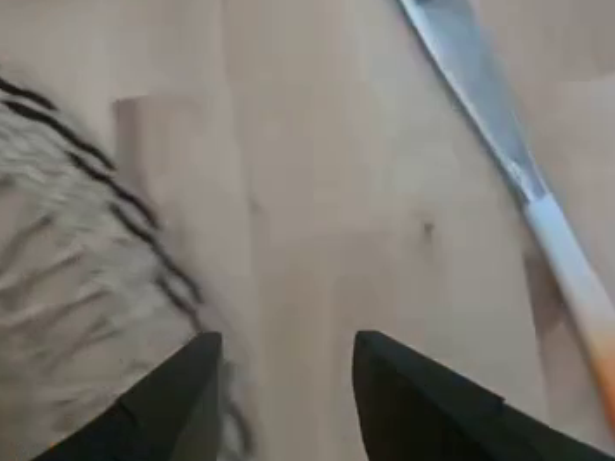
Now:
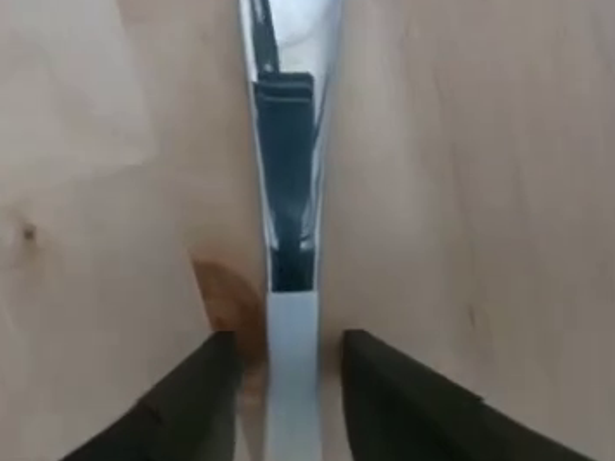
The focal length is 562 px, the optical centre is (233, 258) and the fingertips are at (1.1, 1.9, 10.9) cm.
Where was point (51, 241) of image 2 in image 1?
[440, 235]
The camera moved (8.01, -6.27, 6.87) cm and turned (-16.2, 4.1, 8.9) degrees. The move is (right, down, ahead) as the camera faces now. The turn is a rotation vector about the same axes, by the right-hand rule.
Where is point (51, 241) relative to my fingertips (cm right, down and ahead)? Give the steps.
Same point in image 1: (440, 235)
Lens distortion: small
With the camera's turn undone = (440, 235) rotated by (16.2, -4.1, -8.9) degrees = (388, 42)
Shift in x = 388 - 51 = 337 px
Pixels from centre = 388 - 233 = 155 px
Depth = (focal length * move right - pixels from centre * move ahead) / shift = (562 * 8.01 - 155 * 6.87) / 337 = (4501.62 - 1064.85) / 337 = 3436.77 / 337 = 10.2 cm
Right of the camera = (x - centre x) * depth / focal length = (51 - 233) * 10.2 / 562 = -3.3 cm
Down from the camera = (y - centre y) * depth / focal length = (241 - 258) * 10.2 / 562 = -0.3 cm
Offset = (right, down, depth) - fingertips = (-3.3, -0.3, 10.2) - (1.1, 1.9, 10.9) = (-4.4, -2.2, -0.7) cm
Between the fingers? no
